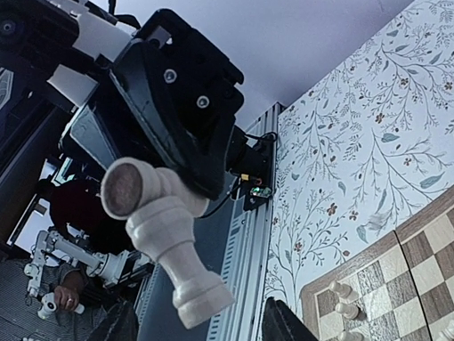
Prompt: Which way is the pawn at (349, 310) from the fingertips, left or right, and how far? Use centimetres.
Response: Right by 15.7 centimetres

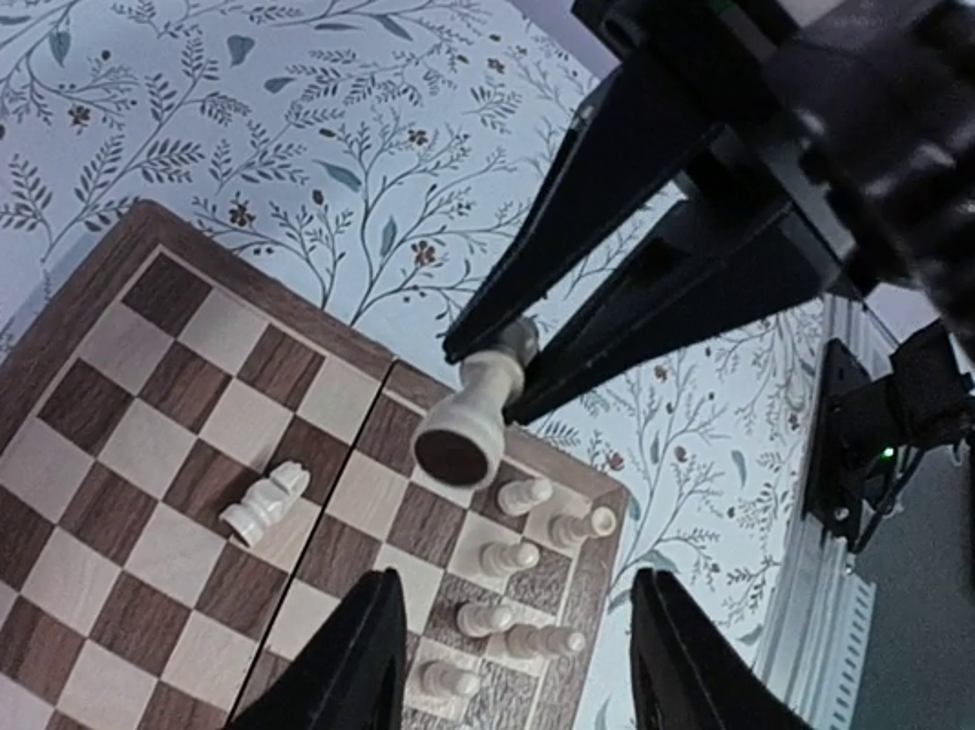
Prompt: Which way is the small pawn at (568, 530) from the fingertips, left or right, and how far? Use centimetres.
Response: Right by 2.3 centimetres

